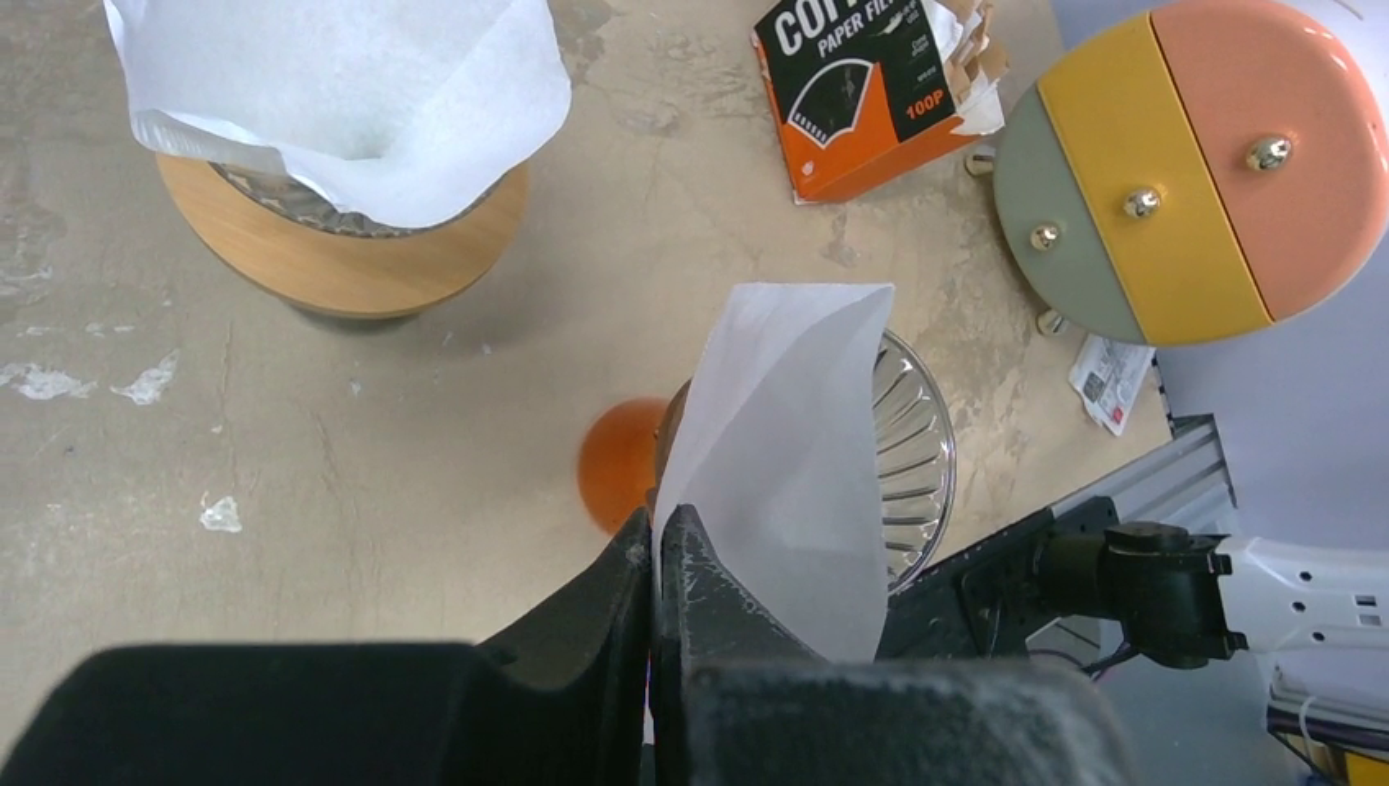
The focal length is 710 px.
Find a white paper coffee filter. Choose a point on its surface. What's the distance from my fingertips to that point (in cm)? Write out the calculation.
Where the fingertips would meet: at (667, 519), depth ≈ 14.8 cm
White paper coffee filter: at (788, 474), depth ≈ 14.6 cm
Forward = object depth − fingertip depth = 14.6 − 14.8 = -0.2 cm
Right of the fingertips ≈ 2.5 cm
Down from the fingertips ≈ -1.0 cm
Distance = √(forward² + right² + down²) = √((-0.2)² + 2.5² + (-1.0)²) = 2.7 cm
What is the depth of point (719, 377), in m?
0.148
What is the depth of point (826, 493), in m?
0.145
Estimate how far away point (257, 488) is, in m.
0.342
